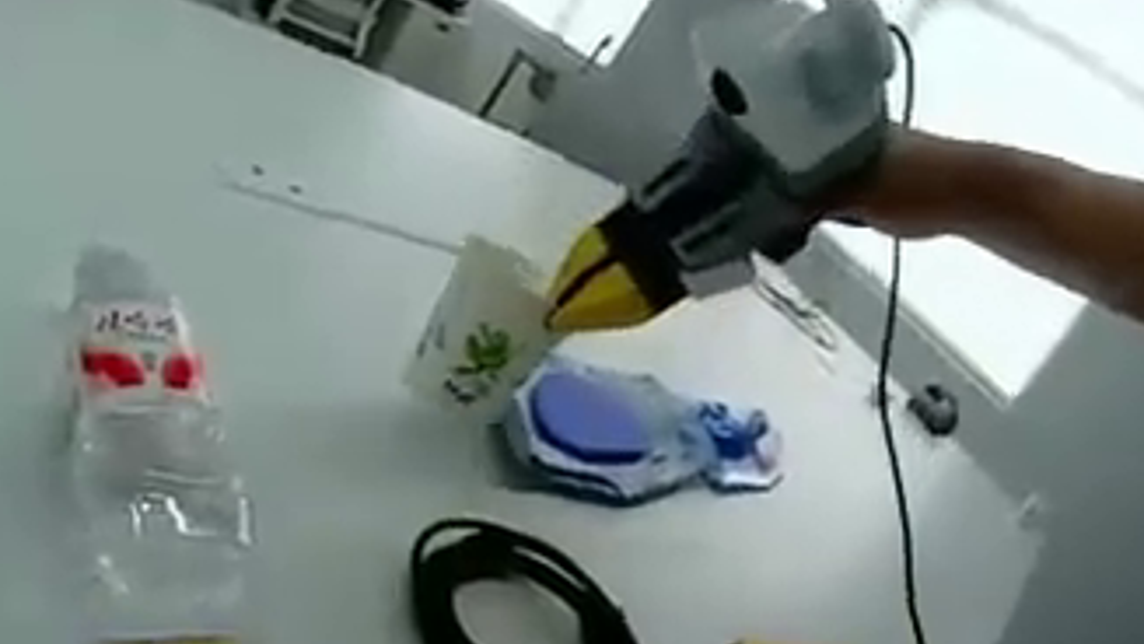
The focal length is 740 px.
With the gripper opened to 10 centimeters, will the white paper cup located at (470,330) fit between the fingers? yes
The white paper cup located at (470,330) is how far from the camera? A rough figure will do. ~36 centimeters
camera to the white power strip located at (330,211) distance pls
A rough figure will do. ~59 centimeters
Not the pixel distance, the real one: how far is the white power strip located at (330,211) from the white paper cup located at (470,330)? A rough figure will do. ~27 centimeters
